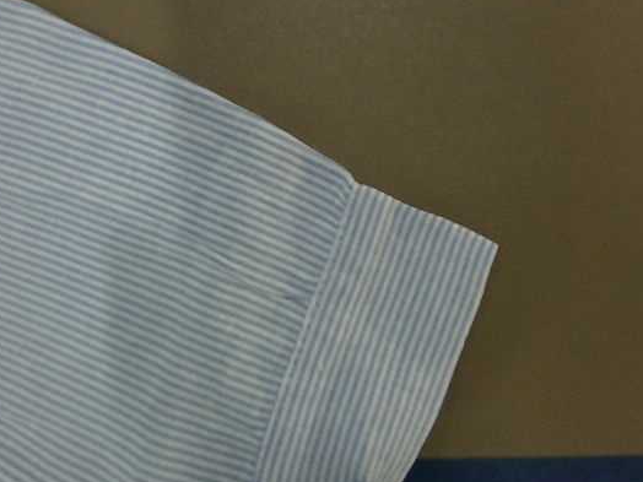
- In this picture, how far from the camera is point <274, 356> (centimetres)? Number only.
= 15.5
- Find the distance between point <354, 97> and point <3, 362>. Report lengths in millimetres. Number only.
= 125
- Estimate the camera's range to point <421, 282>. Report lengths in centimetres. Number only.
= 15.7
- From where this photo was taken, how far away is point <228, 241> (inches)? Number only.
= 6.2
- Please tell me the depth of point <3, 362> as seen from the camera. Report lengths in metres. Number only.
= 0.161
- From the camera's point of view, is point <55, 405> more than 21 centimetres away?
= no
